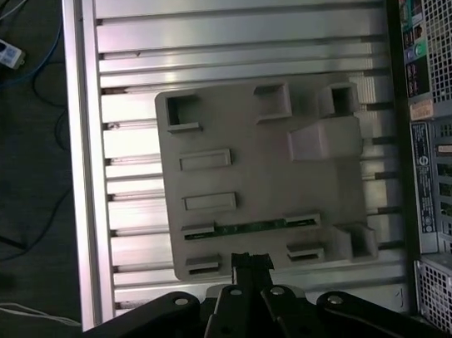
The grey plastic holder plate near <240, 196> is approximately 8.5 inches in width.
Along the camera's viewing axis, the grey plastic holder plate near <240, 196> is 14.1 inches out.
